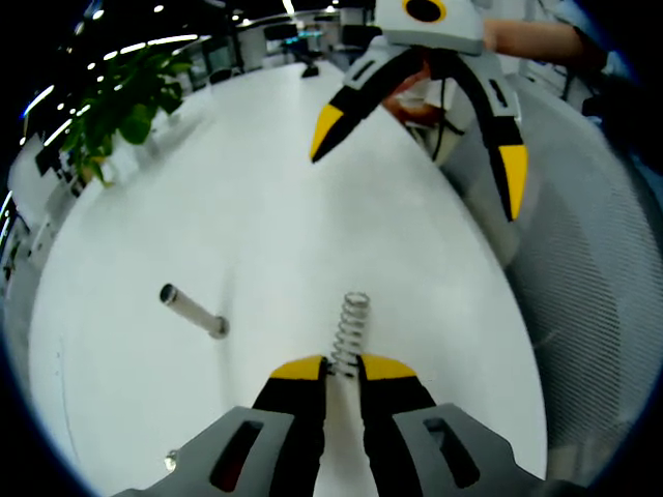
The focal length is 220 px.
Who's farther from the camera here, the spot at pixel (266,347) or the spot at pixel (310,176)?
spot at pixel (310,176)
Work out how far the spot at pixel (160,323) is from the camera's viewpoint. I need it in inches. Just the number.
5.2
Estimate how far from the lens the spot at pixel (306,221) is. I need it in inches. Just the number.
7.2
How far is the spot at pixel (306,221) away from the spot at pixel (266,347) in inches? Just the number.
4.2
